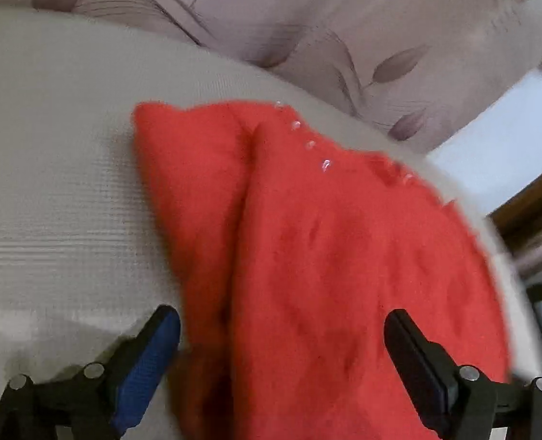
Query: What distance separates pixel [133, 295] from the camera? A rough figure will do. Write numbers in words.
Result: twelve centimetres
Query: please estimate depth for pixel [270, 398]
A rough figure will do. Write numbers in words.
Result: ten centimetres
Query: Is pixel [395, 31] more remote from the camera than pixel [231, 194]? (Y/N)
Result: Y
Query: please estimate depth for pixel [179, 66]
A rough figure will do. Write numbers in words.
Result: twenty-three centimetres
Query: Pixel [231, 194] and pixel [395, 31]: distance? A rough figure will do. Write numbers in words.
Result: twenty-seven centimetres
